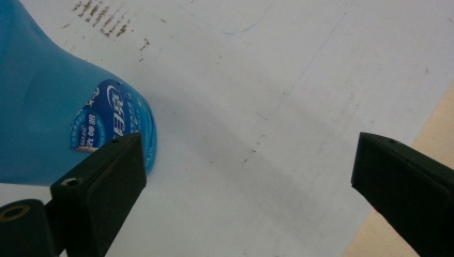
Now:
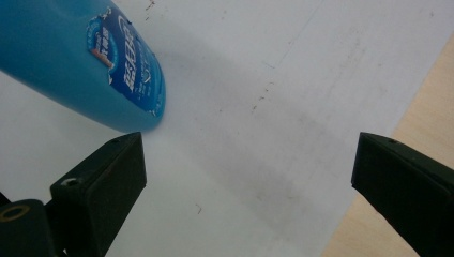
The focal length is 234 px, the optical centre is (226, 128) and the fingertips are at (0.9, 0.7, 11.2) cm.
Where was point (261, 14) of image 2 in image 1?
[256, 61]
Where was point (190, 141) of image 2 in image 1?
[180, 193]
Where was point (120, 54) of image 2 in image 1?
[107, 131]
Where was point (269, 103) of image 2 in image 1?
[260, 157]
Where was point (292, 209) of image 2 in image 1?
out of view
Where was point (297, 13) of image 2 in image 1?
[292, 63]
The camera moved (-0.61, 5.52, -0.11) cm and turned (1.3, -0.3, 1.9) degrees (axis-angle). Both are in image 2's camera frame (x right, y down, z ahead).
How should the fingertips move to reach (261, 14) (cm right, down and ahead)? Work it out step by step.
Same point in image 1: (256, 61)
Lens distortion: small
Corrected for the turn = (256, 61) rotated by (-1.3, 0.3, -1.9) degrees = (255, 66)
Shift in y = 66 - 14 = 52 px
Pixels from centre = 66 - 128 = -62 px
Depth = (focal length · move down - pixels from centre · move ahead) / shift = (234 · 5.52 - (-62) · (-0.11)) / 52 = (1291.68 - 6.82) / 52 = 1284.86 / 52 = 24.7 cm
Right of the camera = (x - centre x) · depth / focal length = (261 - 226) · 24.7 / 234 = 3.7 cm
Down from the camera = (y - centre y) · depth / focal length = (14 - 128) · 24.7 / 234 = -12.0 cm
Offset = (right, down, depth) - fingertips = (3.7, -12.0, 24.7) - (0.9, 0.7, 11.2) = (2.8, -12.7, 13.5) cm
Between the fingers? no
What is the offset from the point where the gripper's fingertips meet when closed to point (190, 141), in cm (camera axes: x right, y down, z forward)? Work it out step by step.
Same point in image 1: (180, 193)
Lens distortion: small
Corrected for the turn = (180, 193) rotated by (-1.3, 0.3, -1.9) degrees = (183, 200)
Shift in y = 200 - 141 = 59 px
Pixels from centre = 200 - 128 = 72 px
Depth = (focal length · move down - pixels from centre · move ahead) / shift = (234 · 5.52 - 72 · (-0.11)) / 59 = (1291.68 - (-7.92)) / 59 = 1299.6 / 59 = 22.0 cm
Right of the camera = (x - centre x) · depth / focal length = (190 - 226) · 22.0 / 234 = -3.4 cm
Down from the camera = (y - centre y) · depth / focal length = (141 - 128) · 22.0 / 234 = 1.2 cm
Offset = (right, down, depth) - fingertips = (-3.4, 1.2, 22.0) - (0.9, 0.7, 11.2) = (-4.3, 0.5, 10.8) cm
Between the fingers? no
